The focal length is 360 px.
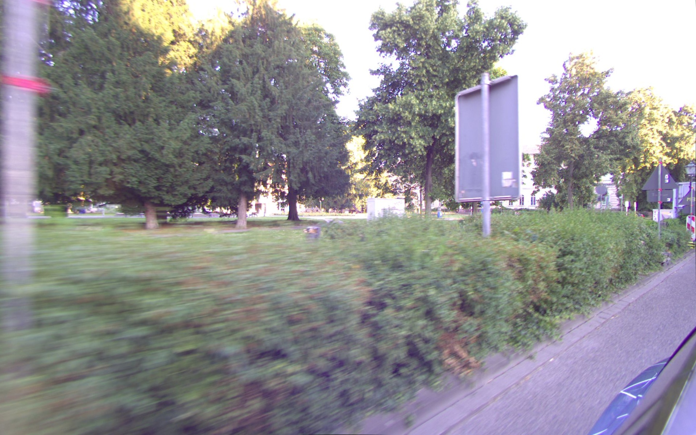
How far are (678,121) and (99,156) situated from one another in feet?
243

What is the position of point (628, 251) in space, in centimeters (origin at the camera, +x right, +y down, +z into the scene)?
(560, 73, 706)

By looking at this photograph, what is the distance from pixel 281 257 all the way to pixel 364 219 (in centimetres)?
249

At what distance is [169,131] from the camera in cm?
1543

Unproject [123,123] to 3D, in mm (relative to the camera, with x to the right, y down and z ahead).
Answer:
(-9173, -3626, 15011)

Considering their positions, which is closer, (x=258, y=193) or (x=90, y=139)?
(x=90, y=139)

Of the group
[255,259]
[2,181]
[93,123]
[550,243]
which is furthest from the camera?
[2,181]

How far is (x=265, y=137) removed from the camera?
685 inches

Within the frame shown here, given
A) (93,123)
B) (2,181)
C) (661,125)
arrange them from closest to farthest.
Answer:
(93,123) < (2,181) < (661,125)

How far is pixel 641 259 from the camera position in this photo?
7953 millimetres

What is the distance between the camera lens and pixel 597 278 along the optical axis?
5.80m

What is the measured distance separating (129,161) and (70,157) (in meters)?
2.22

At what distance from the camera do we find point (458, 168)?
5.48m

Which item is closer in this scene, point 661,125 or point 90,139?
point 90,139

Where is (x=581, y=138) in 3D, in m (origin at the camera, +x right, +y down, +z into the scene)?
(21.76, -6.58, 32.83)

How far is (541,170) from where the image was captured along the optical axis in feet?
106

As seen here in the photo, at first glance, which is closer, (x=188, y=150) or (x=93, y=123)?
(x=93, y=123)

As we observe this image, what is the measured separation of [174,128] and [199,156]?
2701mm

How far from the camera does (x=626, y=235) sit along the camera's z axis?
668 centimetres

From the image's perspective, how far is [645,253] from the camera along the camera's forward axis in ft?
26.2

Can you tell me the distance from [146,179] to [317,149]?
806 centimetres

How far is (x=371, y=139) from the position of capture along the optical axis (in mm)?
17886

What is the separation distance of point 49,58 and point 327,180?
783 inches
